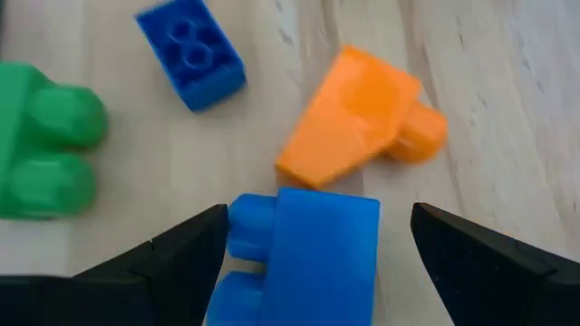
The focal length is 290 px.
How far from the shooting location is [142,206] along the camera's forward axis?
0.14m

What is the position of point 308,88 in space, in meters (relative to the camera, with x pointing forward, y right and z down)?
(0.155, 0.009, -0.040)

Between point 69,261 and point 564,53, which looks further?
point 564,53

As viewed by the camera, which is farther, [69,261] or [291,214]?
[69,261]

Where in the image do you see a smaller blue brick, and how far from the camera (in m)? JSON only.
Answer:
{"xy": [189, 52], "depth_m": 0.135}

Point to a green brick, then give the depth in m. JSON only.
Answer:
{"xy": [45, 148], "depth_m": 0.124}

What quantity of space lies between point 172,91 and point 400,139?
115mm

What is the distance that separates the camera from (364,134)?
0.384 ft

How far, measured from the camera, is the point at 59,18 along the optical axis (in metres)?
0.16

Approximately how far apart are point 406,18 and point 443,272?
142mm

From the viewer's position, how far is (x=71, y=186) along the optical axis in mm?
121

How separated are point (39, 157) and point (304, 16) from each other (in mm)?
145

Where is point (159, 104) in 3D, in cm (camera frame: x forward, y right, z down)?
(15.0, -6.8, -3.1)

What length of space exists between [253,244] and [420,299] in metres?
0.08

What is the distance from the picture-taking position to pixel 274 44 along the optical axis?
0.16 m

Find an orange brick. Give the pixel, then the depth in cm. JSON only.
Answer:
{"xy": [357, 118], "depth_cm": 11.8}

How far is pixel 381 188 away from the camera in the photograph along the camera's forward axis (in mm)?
144

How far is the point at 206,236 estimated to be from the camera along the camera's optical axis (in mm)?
84

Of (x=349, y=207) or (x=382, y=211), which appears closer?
(x=349, y=207)

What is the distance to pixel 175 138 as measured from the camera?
14.6 centimetres
